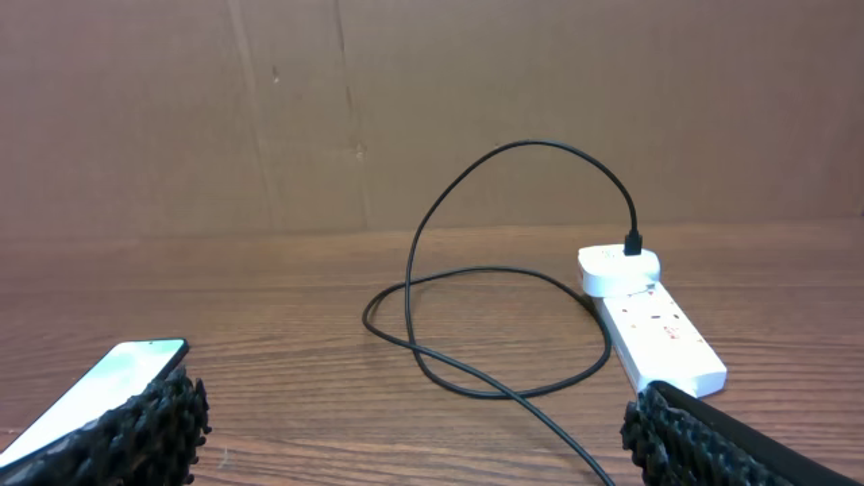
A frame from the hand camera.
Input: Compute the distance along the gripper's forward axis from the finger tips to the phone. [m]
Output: 0.24 meters
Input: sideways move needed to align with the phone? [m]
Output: Left 0.27 meters
